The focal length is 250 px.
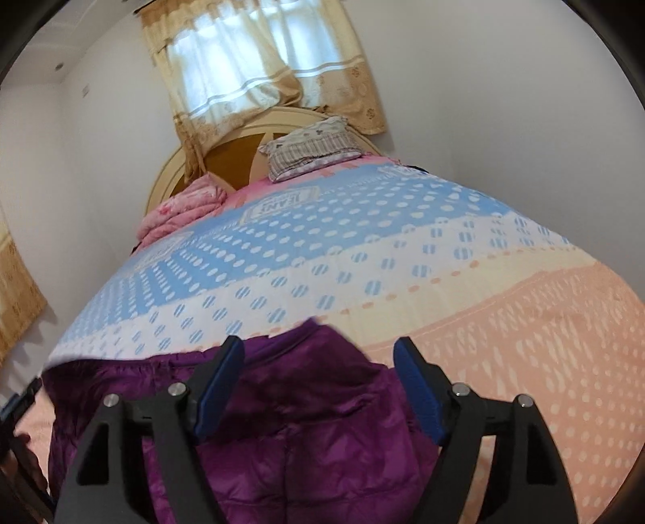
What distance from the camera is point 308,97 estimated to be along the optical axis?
49.00 inches

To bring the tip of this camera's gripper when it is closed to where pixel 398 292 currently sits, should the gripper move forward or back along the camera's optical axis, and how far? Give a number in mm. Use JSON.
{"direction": "forward", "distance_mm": 149}

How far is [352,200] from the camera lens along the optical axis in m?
0.605

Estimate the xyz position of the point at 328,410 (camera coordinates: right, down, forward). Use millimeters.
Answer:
(10, 96, 155)

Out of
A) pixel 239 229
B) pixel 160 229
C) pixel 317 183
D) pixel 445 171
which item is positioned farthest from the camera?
pixel 445 171

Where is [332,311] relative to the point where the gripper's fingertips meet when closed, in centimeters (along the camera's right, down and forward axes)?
(2.1, 0.7, 16.0)

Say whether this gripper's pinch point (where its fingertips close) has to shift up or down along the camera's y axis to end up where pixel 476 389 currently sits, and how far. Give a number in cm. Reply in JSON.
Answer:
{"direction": "down", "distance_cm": 5.3}

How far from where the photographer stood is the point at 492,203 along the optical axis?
40.9 cm

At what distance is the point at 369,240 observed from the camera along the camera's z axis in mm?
402

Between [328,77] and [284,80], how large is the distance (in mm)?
288

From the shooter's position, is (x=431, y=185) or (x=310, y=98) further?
(x=310, y=98)

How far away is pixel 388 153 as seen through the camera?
143.1cm

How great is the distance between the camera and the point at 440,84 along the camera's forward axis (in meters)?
1.039

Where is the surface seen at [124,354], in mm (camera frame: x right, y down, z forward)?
(-343, 145, 331)

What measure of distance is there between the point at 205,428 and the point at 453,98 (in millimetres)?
1691

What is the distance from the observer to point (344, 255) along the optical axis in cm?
38.6

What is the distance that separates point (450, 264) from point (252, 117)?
1.442 m

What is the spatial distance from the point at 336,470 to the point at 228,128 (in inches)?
62.46

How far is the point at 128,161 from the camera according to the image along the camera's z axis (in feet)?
4.167

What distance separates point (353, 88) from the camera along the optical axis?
1.200 meters

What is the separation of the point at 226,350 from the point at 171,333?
0.328m

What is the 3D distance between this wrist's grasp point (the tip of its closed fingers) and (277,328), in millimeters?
171

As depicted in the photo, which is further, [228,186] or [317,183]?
[228,186]

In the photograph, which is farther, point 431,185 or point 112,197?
point 112,197

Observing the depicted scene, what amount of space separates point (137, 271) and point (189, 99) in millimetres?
1168

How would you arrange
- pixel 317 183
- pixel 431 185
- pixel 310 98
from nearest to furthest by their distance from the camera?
pixel 431 185 < pixel 317 183 < pixel 310 98

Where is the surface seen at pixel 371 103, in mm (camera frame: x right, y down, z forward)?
(357, -1065, 1243)
